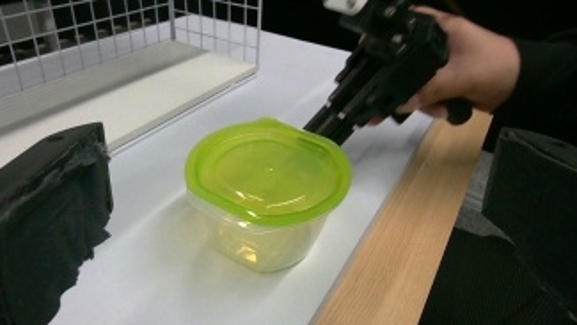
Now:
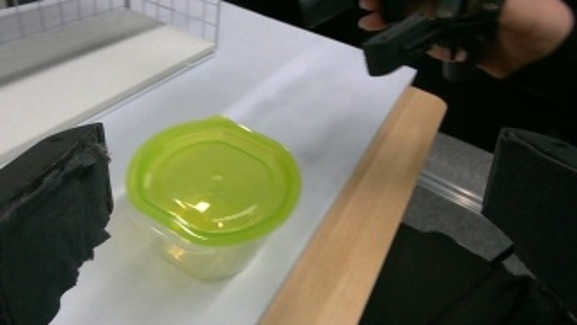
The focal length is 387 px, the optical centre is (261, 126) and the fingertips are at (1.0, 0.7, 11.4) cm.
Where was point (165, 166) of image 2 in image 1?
[221, 161]
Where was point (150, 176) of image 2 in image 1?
[207, 170]
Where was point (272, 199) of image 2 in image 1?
[324, 186]
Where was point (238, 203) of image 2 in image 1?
[292, 190]
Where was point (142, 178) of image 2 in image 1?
[200, 172]
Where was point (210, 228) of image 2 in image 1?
[268, 211]
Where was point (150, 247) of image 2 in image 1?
[209, 242]
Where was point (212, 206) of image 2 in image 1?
[267, 194]
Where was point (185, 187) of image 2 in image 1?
[241, 178]
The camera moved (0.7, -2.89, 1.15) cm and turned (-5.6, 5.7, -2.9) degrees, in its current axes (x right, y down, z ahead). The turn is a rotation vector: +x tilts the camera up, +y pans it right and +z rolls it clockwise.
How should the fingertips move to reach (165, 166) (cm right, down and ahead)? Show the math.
Match in image 1: (221, 161)
Lens distortion: small
Corrected for the turn = (221, 161) rotated by (5.6, -5.7, 2.9) degrees = (181, 120)
Disparity in y = 120 - 166 = -46 px
Pixels from centre = 120 - 126 = -6 px
Depth = (focal length · move down - pixels from centre · move ahead) / disparity = (387 · (-2.89) - (-6) · 1.15) / (-46) = (-1118.43 - (-6.9)) / (-46) = -1111.53 / (-46) = 24.2 cm
Right of the camera = (x - centre x) · depth / focal length = (165 - 261) · 24.2 / 387 = -6.0 cm
Down from the camera = (y - centre y) · depth / focal length = (166 - 126) · 24.2 / 387 = 2.5 cm
Offset = (right, down, depth) - fingertips = (-6.0, 2.5, 24.2) - (1.0, 0.7, 11.4) = (-7.0, 1.8, 12.8) cm
Between the fingers? no
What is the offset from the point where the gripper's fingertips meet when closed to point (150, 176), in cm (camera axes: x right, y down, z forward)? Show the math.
Match in image 1: (207, 170)
Lens distortion: small
Corrected for the turn = (207, 170) rotated by (5.6, -5.7, 2.9) degrees = (166, 129)
Disparity in y = 129 - 176 = -47 px
Pixels from centre = 129 - 126 = 3 px
Depth = (focal length · move down - pixels from centre · move ahead) / disparity = (387 · (-2.89) - 3 · 1.15) / (-47) = (-1118.43 - 3.45) / (-47) = -1121.88 / (-47) = 23.9 cm
Right of the camera = (x - centre x) · depth / focal length = (150 - 261) · 23.9 / 387 = -6.9 cm
Down from the camera = (y - centre y) · depth / focal length = (176 - 126) · 23.9 / 387 = 3.1 cm
Offset = (right, down, depth) - fingertips = (-6.9, 3.1, 23.9) - (1.0, 0.7, 11.4) = (-7.9, 2.4, 12.5) cm
Between the fingers? no
